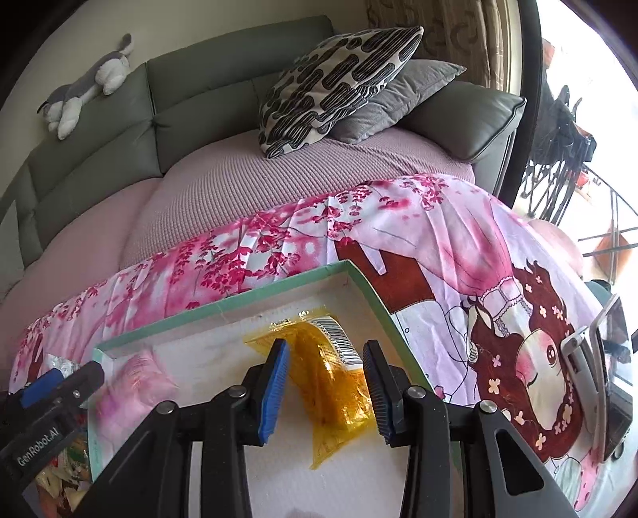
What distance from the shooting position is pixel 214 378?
0.590ft

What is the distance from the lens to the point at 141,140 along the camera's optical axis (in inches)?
23.62

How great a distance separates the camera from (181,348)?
199 mm

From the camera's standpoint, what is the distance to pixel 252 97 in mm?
635

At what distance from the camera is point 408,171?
0.413m

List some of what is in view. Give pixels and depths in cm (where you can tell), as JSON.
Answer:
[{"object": "black-and-white patterned cushion", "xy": [335, 84], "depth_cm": 34.7}, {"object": "plush toy", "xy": [88, 84]}, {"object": "yellow packet", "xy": [331, 383], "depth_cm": 12.6}, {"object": "grey-green sofa", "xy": [199, 92], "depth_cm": 60.7}]

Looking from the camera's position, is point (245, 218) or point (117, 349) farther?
point (245, 218)

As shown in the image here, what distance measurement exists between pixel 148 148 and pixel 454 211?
0.963 meters

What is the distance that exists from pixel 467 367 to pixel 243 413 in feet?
0.563

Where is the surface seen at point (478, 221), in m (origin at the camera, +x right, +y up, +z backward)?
(0.206, 0.079, -0.272)

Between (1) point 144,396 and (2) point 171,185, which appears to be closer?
(1) point 144,396

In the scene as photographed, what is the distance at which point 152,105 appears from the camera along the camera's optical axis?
0.590 m

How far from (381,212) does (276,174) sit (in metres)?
0.203

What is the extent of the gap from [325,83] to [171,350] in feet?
1.607

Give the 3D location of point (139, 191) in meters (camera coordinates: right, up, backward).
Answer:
(-0.598, 0.292, -0.593)

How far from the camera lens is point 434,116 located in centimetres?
43.5

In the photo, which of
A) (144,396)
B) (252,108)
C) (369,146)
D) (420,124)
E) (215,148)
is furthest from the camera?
(252,108)

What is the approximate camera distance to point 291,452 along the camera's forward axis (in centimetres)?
13.9
